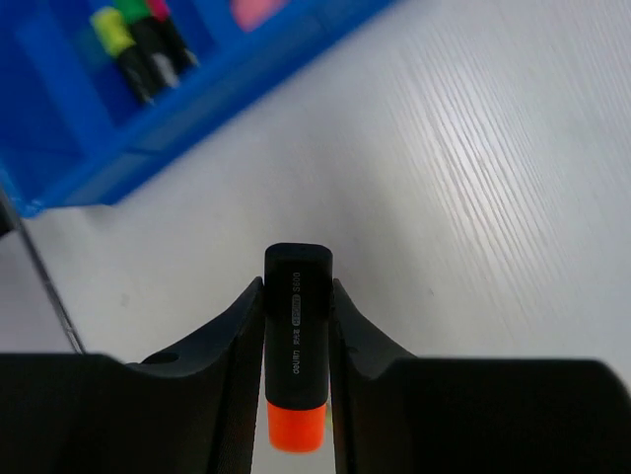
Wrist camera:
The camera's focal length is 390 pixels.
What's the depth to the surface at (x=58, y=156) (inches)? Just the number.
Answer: 12.9
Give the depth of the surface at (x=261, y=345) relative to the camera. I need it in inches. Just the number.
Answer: 4.8
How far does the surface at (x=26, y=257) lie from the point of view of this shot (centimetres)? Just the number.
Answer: 39.2
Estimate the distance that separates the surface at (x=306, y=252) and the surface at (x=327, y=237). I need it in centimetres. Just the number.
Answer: 17.7
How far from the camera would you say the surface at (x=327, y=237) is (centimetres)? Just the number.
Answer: 31.3
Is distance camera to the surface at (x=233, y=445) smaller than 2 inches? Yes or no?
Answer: no
